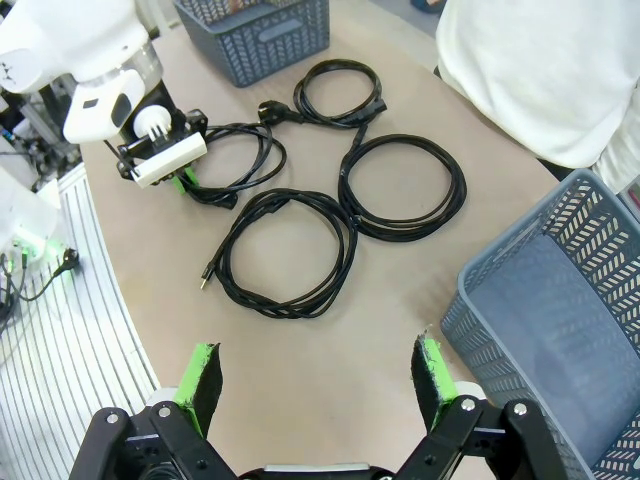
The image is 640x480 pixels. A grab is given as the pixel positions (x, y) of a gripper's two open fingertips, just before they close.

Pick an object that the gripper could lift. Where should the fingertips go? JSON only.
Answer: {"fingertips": [[324, 268], [355, 282]]}

